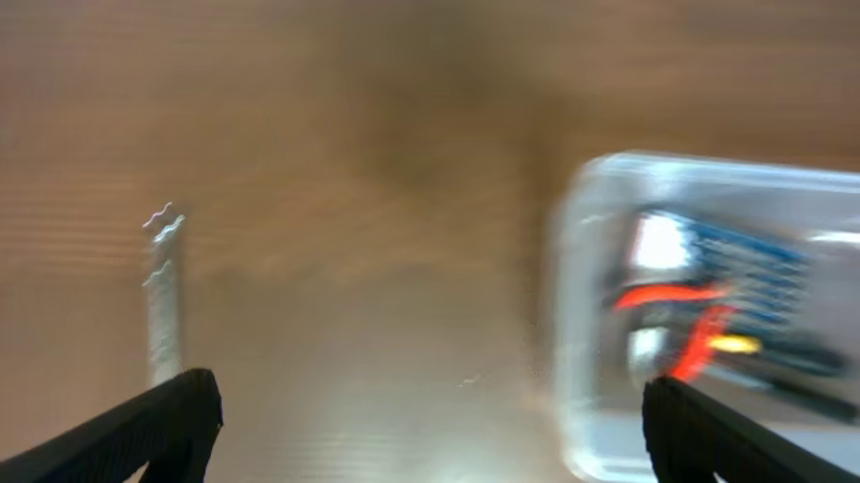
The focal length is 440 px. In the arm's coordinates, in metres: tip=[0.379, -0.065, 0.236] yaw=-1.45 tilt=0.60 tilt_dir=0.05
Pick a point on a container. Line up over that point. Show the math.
Container: pixel (742, 228)
Spot straight below the gripper: (415, 330)
Gap right in the image ≈ 0.264 m
Gap up in the image ≈ 0.082 m
Image right, in the arm's axes = (cos(yaw), sin(yaw)) = (cos(-1.45), sin(-1.45)) = (0.121, -0.993)
Image up, in the arm's axes = (-sin(yaw), cos(yaw)) = (0.993, 0.121)
Move = gap right · image right + gap up · image up = 0.264 · (0.121, -0.993) + 0.082 · (0.993, 0.121) = (0.113, -0.252) m
Target = tip + move = (0.379, -0.065) + (0.113, -0.252) = (0.492, -0.317) m
Distance to move = √(0.113² + (-0.252)²) = 0.276 m
Lined up before the move (within 0.02 m)? 0.276 ≥ 0.02, so no
